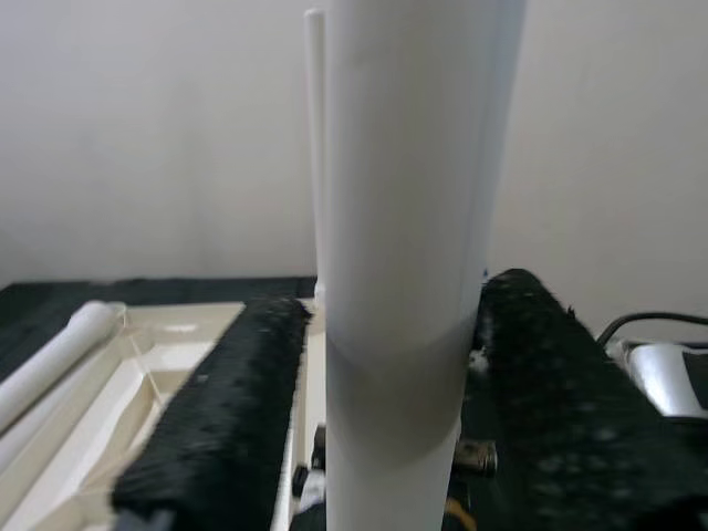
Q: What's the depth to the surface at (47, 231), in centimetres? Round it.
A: I'd say 79 centimetres.
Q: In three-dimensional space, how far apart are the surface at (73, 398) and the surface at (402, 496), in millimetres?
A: Best guess: 442 millimetres.
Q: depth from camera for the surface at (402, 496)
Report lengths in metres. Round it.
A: 0.10 metres or so.
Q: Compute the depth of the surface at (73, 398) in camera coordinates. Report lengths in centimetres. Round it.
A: Roughly 43 centimetres from the viewpoint.
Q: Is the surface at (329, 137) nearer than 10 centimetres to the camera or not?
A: yes
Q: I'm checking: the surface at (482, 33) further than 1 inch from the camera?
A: yes
